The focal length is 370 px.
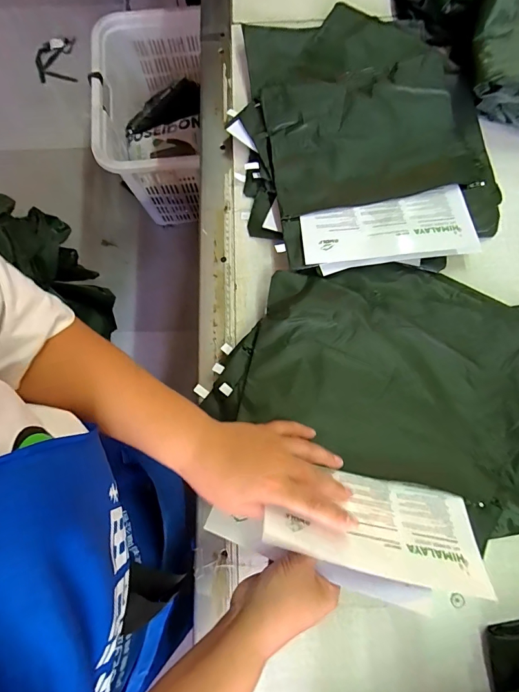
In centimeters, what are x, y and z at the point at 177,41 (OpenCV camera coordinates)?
(-29.1, -108.3, 133.6)

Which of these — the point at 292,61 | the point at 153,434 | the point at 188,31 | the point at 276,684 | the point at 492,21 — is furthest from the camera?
the point at 188,31

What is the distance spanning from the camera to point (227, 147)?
57.4cm

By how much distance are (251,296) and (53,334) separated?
26.6cm

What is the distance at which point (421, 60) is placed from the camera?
1.768 ft

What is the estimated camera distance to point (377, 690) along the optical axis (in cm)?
38.5

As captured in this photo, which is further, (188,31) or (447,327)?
(188,31)

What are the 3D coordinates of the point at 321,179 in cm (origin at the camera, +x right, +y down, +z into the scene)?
(8.6, -22.9, 50.9)

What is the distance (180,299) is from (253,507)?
3.768 ft

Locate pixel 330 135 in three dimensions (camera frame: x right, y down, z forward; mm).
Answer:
(101, -299, 528)

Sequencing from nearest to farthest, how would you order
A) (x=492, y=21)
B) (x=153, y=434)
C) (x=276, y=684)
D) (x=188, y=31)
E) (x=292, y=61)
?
(x=153, y=434) < (x=276, y=684) < (x=492, y=21) < (x=292, y=61) < (x=188, y=31)

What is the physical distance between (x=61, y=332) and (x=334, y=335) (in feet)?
0.921

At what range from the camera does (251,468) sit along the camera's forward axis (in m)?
0.310

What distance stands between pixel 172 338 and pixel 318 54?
96.2 centimetres

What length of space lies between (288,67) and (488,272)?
452 millimetres

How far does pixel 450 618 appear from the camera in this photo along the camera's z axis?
1.308ft

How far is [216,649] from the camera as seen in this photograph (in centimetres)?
28.8

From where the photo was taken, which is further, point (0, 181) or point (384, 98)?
point (0, 181)

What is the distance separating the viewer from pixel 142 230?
1.469 meters

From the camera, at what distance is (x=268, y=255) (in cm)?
51.8

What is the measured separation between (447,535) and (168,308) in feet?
3.945

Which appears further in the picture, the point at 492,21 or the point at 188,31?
the point at 188,31

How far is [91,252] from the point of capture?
4.777ft
